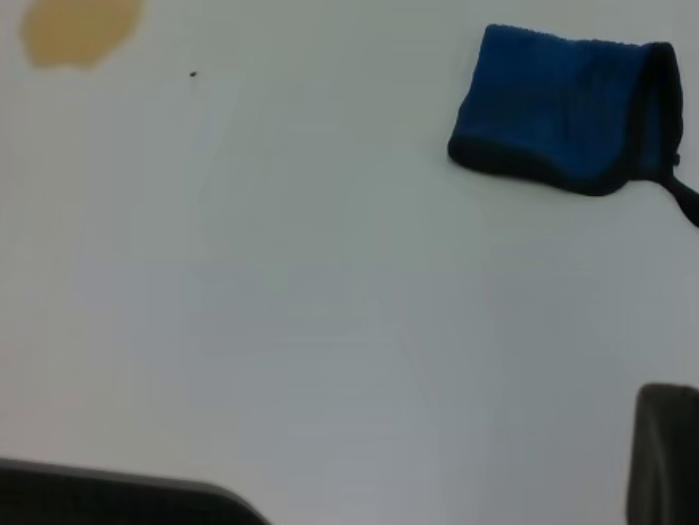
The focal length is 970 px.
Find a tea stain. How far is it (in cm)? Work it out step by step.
Location: (80, 19)
Edges: (23, 20), (136, 24)
Size in pixels = √((136 - 23)² + (24 - 20)²) = 113 px
Physical size ≈ 7.2 cm
Depth = focal length · physical size / size in pixels = 970 · 7.2 / 113 = 61.8 cm
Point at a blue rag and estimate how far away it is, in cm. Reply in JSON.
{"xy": [576, 115], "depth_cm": 57.2}
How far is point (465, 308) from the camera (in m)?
0.515
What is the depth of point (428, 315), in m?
0.513
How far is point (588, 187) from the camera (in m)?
0.550
